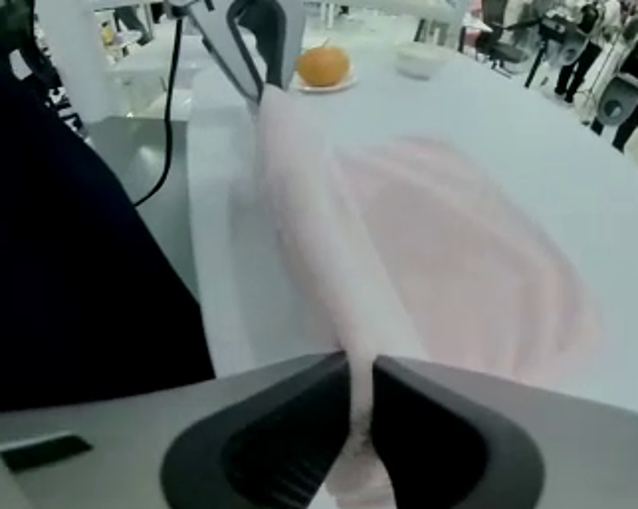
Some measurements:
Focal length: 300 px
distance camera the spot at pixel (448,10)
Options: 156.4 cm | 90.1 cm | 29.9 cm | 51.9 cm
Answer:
90.1 cm
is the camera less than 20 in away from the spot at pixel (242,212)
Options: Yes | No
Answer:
Yes
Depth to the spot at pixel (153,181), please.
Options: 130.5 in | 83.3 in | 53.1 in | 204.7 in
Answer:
53.1 in
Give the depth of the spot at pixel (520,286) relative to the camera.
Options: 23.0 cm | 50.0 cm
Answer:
23.0 cm
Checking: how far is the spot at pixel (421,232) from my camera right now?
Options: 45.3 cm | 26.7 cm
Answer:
26.7 cm
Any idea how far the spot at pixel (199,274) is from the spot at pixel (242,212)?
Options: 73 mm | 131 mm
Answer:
73 mm
